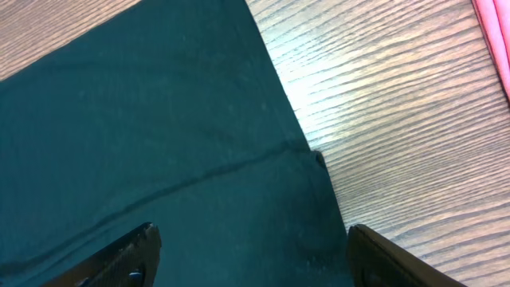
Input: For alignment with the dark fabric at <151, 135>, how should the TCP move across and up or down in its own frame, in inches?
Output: Left 4.3 inches, then down 1.4 inches.
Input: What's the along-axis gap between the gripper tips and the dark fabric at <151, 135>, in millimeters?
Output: About 182 millimeters.
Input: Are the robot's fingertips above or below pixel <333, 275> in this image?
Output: Above.
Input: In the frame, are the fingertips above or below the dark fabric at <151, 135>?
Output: Below.
